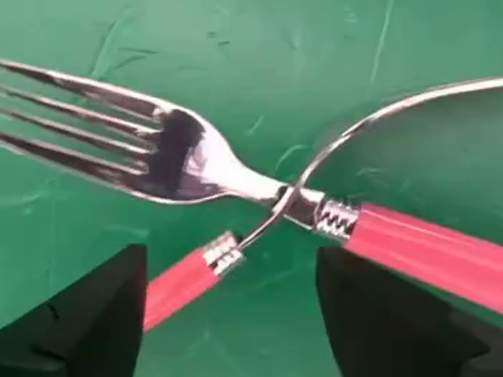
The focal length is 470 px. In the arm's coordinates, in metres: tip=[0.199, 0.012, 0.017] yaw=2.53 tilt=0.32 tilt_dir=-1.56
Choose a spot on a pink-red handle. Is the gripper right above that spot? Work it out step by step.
Pink-red handle: at (485, 277)
Spot straight below the gripper: (244, 245)
Offset right in the image ≈ 0.057 m
Offset up in the image ≈ -0.003 m
Image right, in the arm's axes = (cos(yaw), sin(yaw)) = (cos(2.53), sin(2.53)) = (-0.819, 0.574)
Image up, in the arm's axes = (-sin(yaw), cos(yaw)) = (-0.574, -0.819)
Move = offset right · image right + offset up · image up = 0.057 · (-0.819, 0.574) + (-0.003) · (-0.574, -0.819) = (-0.045, 0.035) m
New position = tip + move = (0.199, 0.012) + (-0.045, 0.035) = (0.154, 0.047) m
Distance to move = √((-0.045)² + 0.035²) = 0.057 m
Lined up (within 0.02 m)? 0.057 ≥ 0.02, so no
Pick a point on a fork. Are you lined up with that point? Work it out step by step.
Fork: at (113, 141)
Spot straight below the gripper: (244, 245)
Offset right in the image ≈ -0.038 m
Offset up in the image ≈ 0.028 m
Image right, in the arm's axes = (cos(yaw), sin(yaw)) = (cos(2.53), sin(2.53)) = (-0.819, 0.574)
Image up, in the arm's axes = (-sin(yaw), cos(yaw)) = (-0.574, -0.819)
Move = offset right · image right + offset up · image up = -0.038 · (-0.819, 0.574) + 0.028 · (-0.574, -0.819) = (0.015, -0.045) m
New position = tip + move = (0.199, 0.012) + (0.015, -0.045) = (0.214, -0.033) m
Distance to move = √(0.015² + (-0.045)²) = 0.047 m
Lined up (within 0.02 m)? 0.047 ≥ 0.02, so no
